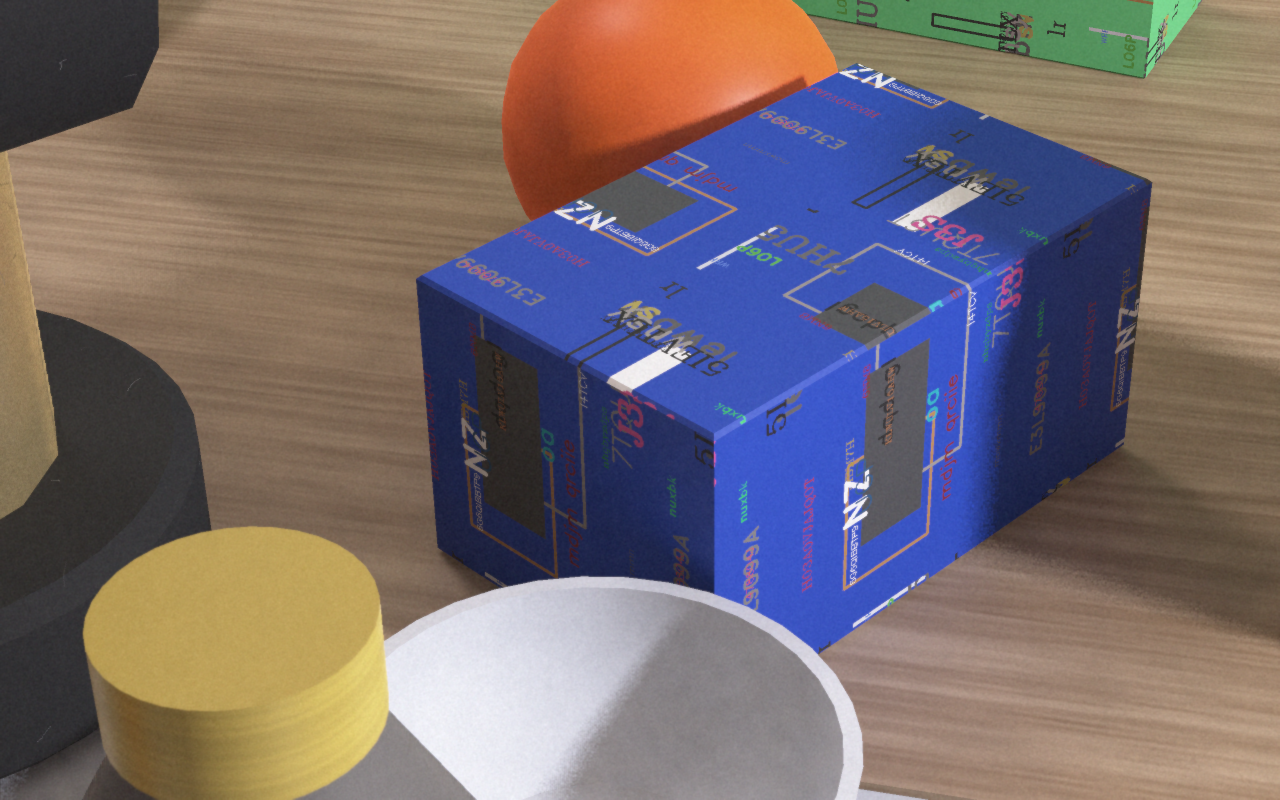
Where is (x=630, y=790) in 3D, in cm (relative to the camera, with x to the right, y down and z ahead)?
(-0.2, 6.6, 41.9)

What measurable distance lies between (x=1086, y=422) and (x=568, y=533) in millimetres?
113

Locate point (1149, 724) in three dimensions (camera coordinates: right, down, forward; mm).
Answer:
(90, 57, 437)

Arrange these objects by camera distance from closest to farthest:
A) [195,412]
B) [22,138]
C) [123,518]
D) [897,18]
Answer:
[22,138] < [123,518] < [195,412] < [897,18]

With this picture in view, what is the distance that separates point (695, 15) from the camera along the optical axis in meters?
0.523

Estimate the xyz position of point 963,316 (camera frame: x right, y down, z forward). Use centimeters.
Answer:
(5.8, -1.5, 44.4)

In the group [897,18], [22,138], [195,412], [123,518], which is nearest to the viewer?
[22,138]

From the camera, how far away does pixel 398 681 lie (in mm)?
409

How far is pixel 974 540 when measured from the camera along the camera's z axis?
1.569ft

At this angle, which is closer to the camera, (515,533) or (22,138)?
(22,138)

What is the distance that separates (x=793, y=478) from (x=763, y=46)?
0.133m

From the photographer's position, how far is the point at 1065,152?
0.482 metres

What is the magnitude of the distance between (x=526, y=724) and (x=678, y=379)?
0.064 meters

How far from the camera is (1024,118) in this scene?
63.0 centimetres

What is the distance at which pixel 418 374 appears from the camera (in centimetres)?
53.6

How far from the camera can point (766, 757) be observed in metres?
0.410

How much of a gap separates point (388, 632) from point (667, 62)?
137 mm

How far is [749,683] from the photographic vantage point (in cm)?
41.4

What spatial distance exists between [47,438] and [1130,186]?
8.15 inches

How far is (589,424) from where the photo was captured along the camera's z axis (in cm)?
42.8

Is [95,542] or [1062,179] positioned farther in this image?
[1062,179]

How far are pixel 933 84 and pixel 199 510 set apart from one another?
10.57 inches
